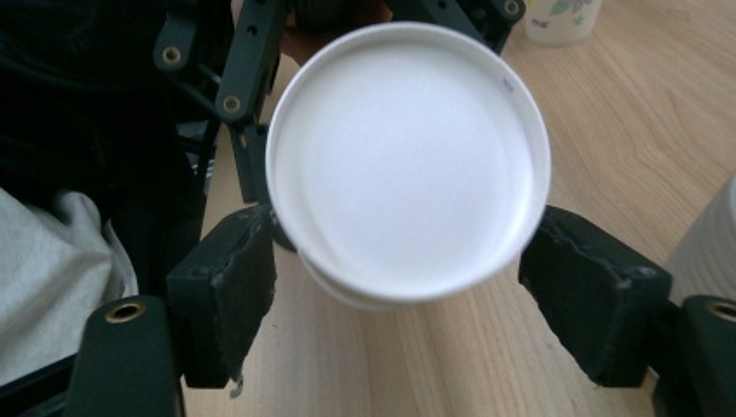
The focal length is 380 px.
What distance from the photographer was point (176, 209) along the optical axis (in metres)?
0.392

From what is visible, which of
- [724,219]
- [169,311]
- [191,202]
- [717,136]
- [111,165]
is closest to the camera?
[169,311]

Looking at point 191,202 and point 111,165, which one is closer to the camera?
point 111,165

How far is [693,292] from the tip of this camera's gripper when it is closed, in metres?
0.103

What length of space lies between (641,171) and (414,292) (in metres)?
0.219

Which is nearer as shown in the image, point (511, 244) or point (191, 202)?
point (511, 244)

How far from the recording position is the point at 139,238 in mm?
325

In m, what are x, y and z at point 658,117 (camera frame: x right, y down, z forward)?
(0.193, -0.060, 0.247)

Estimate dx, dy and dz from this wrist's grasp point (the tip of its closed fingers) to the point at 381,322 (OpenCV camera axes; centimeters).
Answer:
(-0.1, 5.8, 10.1)

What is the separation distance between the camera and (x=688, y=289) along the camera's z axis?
12.8 cm

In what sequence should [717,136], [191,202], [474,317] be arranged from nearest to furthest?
[474,317]
[717,136]
[191,202]

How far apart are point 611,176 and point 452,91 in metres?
0.210

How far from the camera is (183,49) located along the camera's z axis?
0.112 metres

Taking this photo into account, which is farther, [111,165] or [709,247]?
[111,165]

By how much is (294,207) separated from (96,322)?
41 millimetres

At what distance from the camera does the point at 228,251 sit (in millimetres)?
76

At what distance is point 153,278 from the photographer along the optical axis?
306mm

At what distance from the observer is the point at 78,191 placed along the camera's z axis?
32.5 centimetres

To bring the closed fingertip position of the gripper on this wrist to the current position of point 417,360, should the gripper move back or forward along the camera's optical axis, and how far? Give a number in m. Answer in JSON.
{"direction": "forward", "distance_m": 0.084}

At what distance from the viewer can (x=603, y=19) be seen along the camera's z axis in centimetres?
32.2

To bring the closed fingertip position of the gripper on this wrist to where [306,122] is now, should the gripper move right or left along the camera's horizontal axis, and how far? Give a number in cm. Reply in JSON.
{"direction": "left", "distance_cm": 2.2}

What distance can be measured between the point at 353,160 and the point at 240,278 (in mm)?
35

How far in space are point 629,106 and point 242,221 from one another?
281 mm

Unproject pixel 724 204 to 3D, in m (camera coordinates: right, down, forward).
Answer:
(0.104, -0.001, 0.110)

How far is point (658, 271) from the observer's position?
0.064m

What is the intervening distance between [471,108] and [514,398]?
0.156 m

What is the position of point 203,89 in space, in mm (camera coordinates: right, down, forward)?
(-51, -37, 118)
